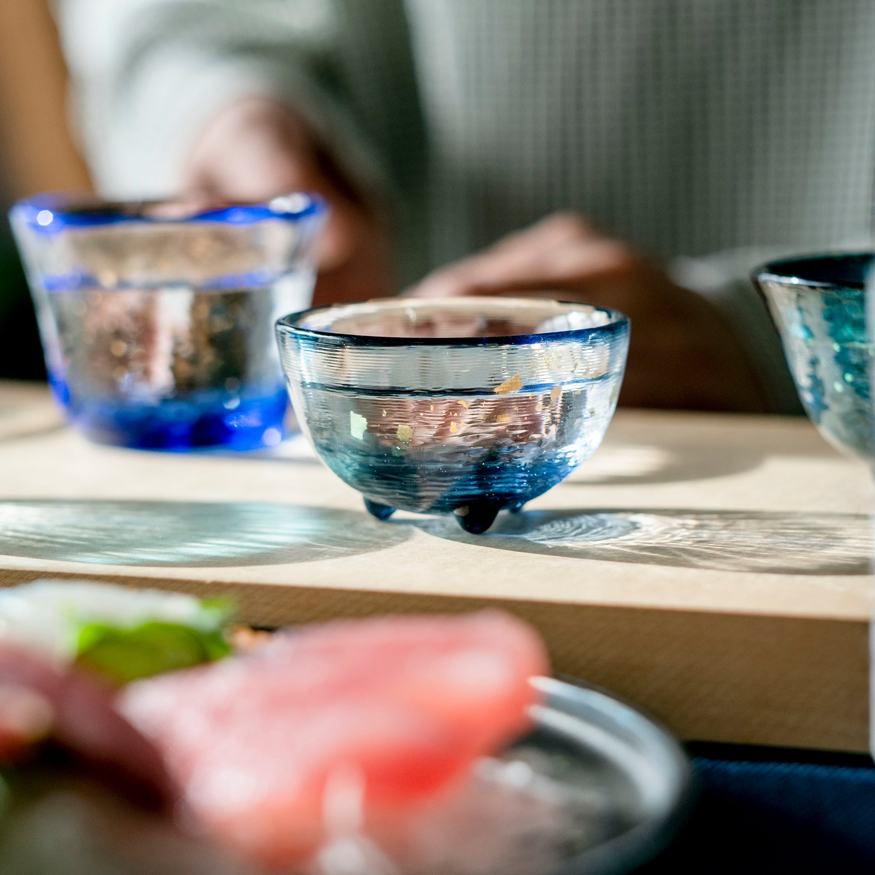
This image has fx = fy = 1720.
> What's the depth to the pink sashimi slice located at column 338, row 723?
[A] 12.1 cm
[B] 23.9 cm
[B]
> What's the distance to pixel column 853, row 424 from the camera position?
[A] 20.2 cm
[B] 34.2 cm
[B]
> What depth does the camera see pixel column 175, row 666 at?
[A] 26.1 cm
[B] 40.5 cm
[C] 62.7 cm
[A]
> Not the pixel distance, the real one: how far is pixel column 67, row 733 from the pink sashimi slice located at column 338, row 723?
[A] 8.5 cm
[B] 3.9 cm
[C] 1.8 cm
[B]
> I want to know how far pixel column 793, row 743 is from the camera.
[A] 47.0 cm
[B] 28.6 cm
[B]
